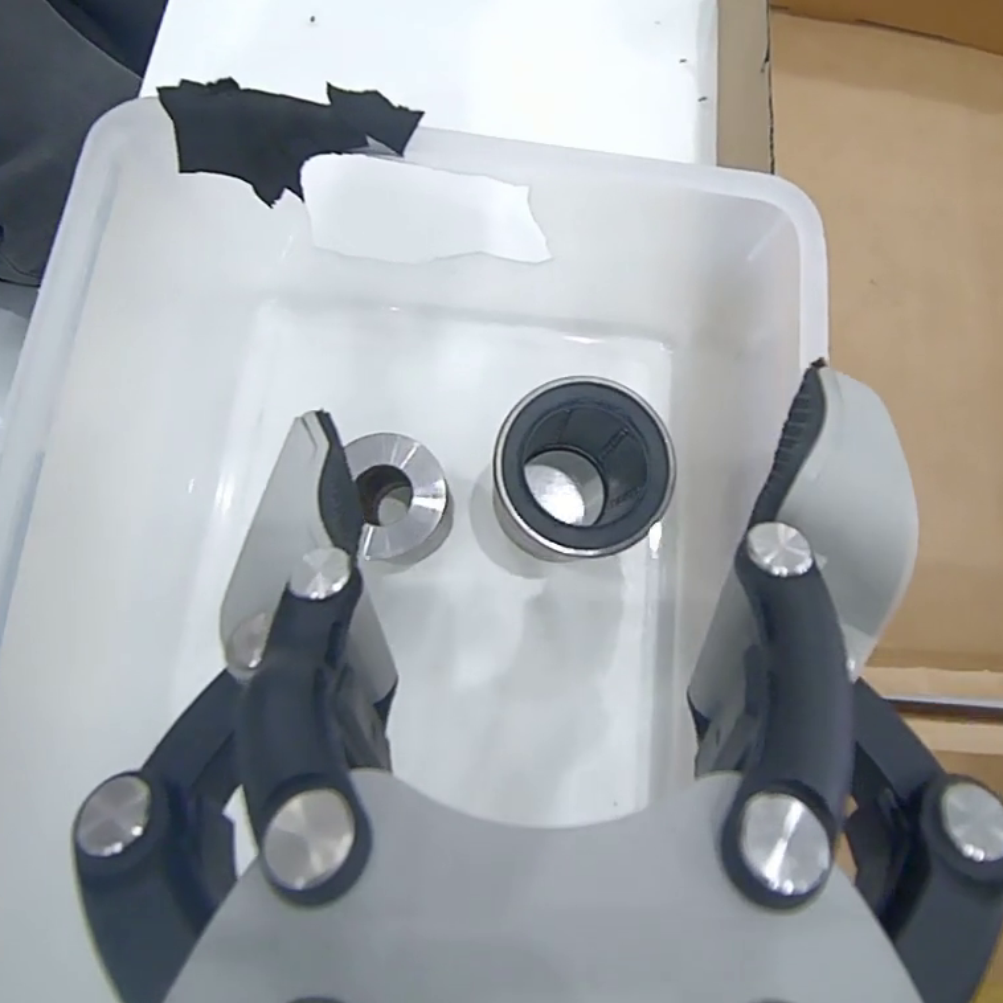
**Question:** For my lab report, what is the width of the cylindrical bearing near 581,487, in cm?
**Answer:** 5.1

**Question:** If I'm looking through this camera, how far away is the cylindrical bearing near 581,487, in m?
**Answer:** 0.241

